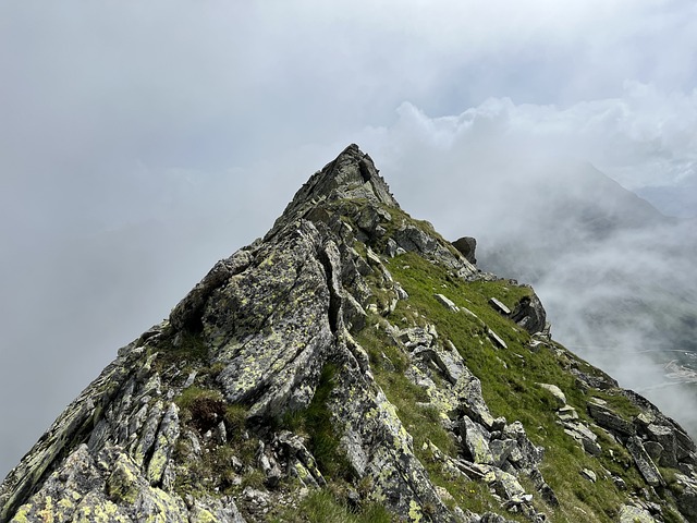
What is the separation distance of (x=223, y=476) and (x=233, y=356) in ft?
16.0

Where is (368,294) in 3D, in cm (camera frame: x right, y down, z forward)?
(166, 274, 2998)

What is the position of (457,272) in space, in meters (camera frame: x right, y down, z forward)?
(18.31, 1.91, 60.84)

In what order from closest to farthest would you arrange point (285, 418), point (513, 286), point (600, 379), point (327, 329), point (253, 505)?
point (253, 505)
point (285, 418)
point (327, 329)
point (600, 379)
point (513, 286)

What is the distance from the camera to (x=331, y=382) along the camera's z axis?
14.0 meters

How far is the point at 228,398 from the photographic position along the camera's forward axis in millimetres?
12211

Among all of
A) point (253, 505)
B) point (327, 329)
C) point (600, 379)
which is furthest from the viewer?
point (600, 379)

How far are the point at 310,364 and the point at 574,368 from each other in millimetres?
40062

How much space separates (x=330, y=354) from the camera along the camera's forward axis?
50.0ft

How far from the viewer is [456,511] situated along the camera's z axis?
473 inches

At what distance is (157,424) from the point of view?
10.7 metres

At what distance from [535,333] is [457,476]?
43.0 metres

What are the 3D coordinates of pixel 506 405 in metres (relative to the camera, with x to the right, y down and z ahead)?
(11.70, 10.66, 26.86)

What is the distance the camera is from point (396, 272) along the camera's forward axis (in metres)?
45.4

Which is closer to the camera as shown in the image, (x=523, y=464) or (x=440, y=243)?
(x=523, y=464)

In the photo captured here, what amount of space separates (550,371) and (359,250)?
23.9 m

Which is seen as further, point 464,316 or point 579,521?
point 464,316

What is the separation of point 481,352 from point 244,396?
993 inches

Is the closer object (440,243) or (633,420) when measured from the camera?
(633,420)

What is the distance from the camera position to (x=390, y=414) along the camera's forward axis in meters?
13.9

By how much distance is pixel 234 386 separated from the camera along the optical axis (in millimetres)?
12727

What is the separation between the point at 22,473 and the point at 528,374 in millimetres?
36385

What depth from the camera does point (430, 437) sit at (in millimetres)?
16984
